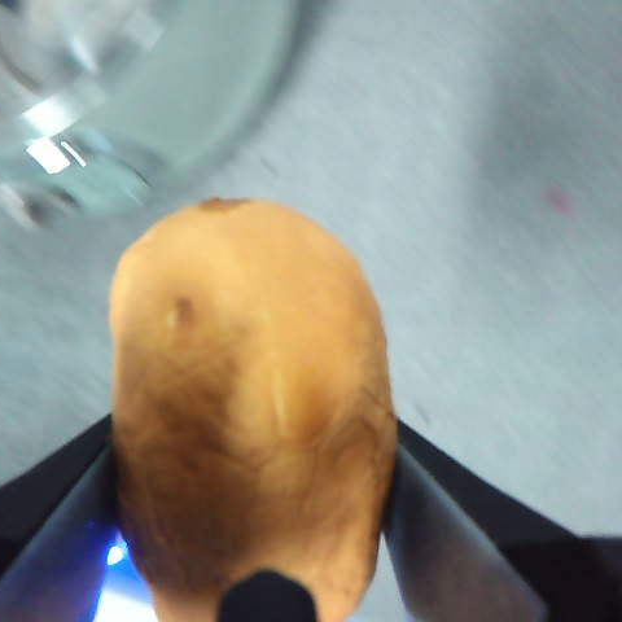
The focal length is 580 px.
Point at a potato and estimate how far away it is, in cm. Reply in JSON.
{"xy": [254, 415], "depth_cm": 8.3}
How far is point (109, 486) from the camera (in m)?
0.11
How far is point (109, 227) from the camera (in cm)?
38.8
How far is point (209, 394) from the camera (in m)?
0.09
